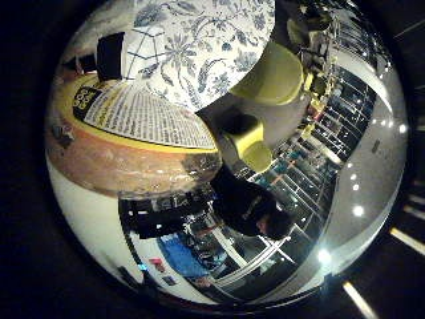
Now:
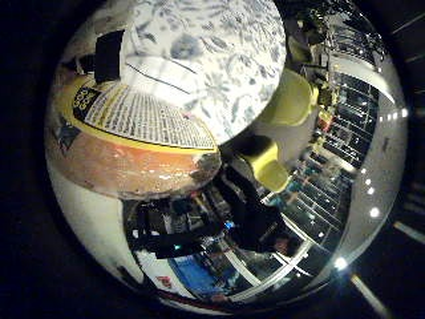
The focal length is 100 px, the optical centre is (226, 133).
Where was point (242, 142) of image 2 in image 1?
[228, 121]
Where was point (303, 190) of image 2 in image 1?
[288, 173]
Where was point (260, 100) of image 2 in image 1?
[238, 69]
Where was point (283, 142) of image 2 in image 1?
[269, 122]
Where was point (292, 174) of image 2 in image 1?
[278, 157]
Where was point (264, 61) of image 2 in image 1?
[244, 27]
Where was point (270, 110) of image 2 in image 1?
[256, 87]
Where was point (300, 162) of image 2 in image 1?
[287, 146]
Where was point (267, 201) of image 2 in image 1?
[252, 180]
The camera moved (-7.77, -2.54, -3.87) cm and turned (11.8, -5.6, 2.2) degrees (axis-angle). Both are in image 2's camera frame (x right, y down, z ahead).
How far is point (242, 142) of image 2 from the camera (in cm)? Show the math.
Same point in image 1: (228, 121)
Lens distortion: small
With the camera's turn undone = (228, 121) rotated by (-11.8, 5.6, -2.2) degrees = (238, 141)
Disparity in x = 238 − 242 = -4 px, too small to triangulate
Depth ≈ 166.5 cm
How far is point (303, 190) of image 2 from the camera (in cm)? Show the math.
Same point in image 1: (288, 173)
Lens distortion: too large to triangulate
Depth ≈ 289.4 cm
